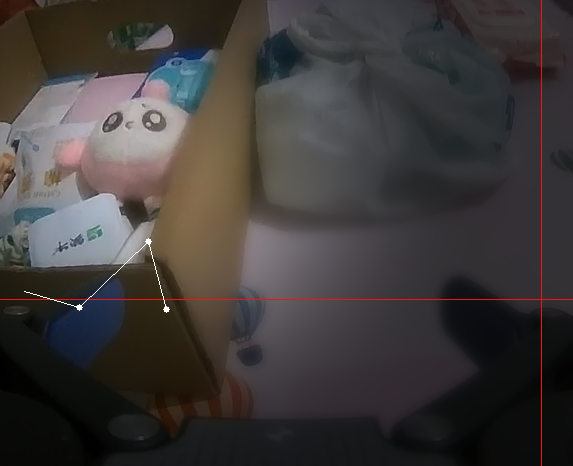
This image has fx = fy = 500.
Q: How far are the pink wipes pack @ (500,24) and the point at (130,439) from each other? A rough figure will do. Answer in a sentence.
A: It's about 22 in.
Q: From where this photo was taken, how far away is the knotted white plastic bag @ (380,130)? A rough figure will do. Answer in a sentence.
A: It's about 13 in away.
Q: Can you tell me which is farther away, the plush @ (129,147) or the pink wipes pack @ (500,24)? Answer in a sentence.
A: The farther one is the pink wipes pack.
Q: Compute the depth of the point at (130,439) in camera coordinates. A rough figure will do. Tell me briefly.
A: Around 2 in.
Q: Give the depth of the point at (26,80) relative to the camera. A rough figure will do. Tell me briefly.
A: 20 in from the camera.
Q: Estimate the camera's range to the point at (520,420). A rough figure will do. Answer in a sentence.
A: The point at (520,420) sits about 2 in away.
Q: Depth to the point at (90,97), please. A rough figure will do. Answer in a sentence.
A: It's roughly 20 in from the lens.
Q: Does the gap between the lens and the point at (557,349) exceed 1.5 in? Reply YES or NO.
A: YES
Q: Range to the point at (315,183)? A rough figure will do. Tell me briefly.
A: 14 in from the camera.
